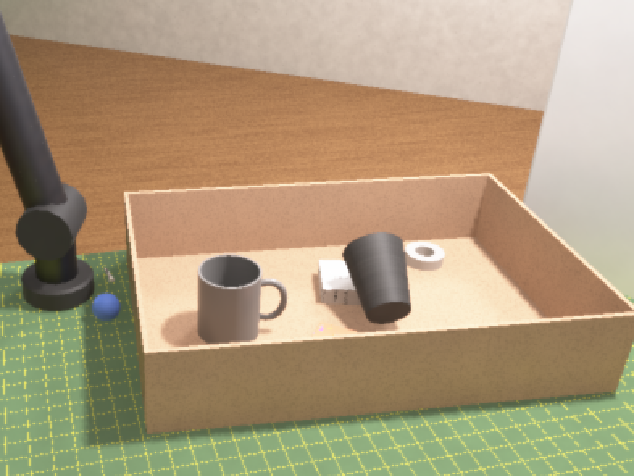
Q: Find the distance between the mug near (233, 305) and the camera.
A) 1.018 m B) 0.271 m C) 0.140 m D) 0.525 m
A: A
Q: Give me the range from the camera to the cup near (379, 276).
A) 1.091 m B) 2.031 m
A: A
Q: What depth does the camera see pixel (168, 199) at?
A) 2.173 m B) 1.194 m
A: B
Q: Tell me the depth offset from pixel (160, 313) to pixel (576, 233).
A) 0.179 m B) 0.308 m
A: A
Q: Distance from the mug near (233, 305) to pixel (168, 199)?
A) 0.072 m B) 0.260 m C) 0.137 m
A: B
